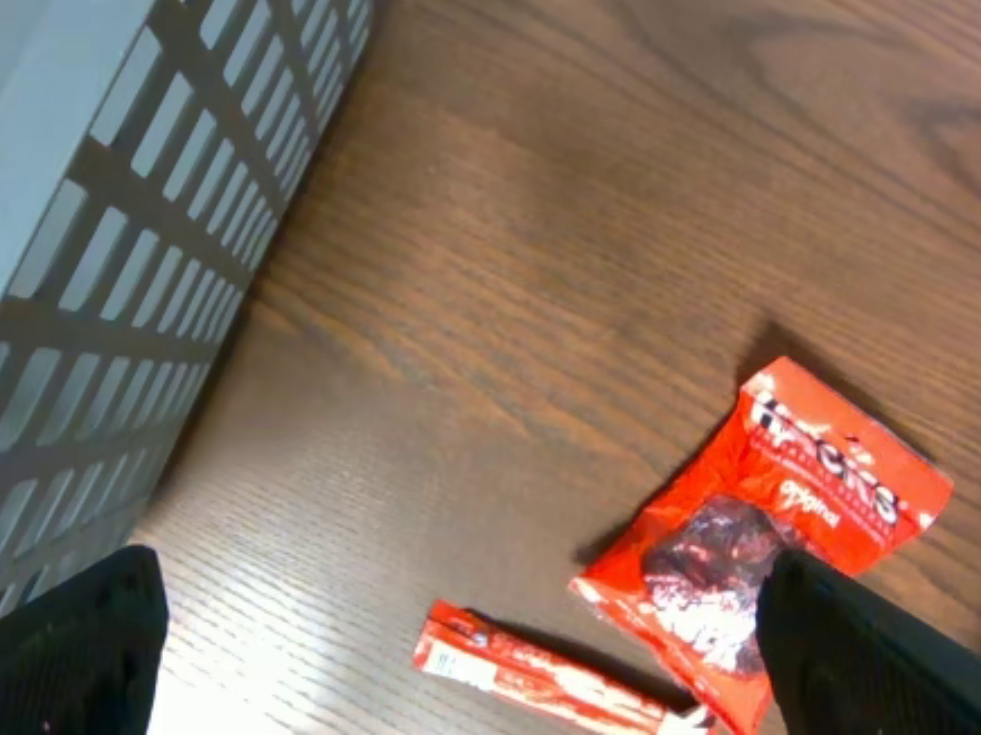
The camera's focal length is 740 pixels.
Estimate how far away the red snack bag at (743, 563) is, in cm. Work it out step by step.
True size ≈ 15.5 cm
Edges: (659, 660), (868, 421)
Apparent size = √((868 − 659)² + (660 − 421)²) = 317 px
Depth = focal length × true size / apparent size = 740 × 15.5 / 317 = 36.2 cm
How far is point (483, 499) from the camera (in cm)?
37.5
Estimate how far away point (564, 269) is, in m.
0.39
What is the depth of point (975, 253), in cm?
39.5
